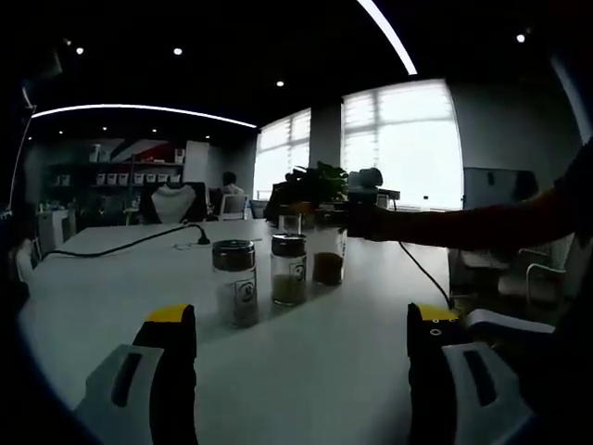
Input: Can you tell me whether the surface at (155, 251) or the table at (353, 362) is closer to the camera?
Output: Between the surface at (155, 251) and the table at (353, 362), the lens is nearest to the table at (353, 362).
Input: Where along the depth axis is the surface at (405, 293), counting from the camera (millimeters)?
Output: The camera is separated from the surface at (405, 293) by 265 millimeters.
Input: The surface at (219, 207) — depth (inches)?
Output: From where the picture was taken, the surface at (219, 207) is about 102.4 inches away.
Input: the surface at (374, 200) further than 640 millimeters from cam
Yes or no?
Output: no
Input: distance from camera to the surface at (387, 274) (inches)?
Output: Relative to the camera, the surface at (387, 274) sits at a depth of 13.8 inches.
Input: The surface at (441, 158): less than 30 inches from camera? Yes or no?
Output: no
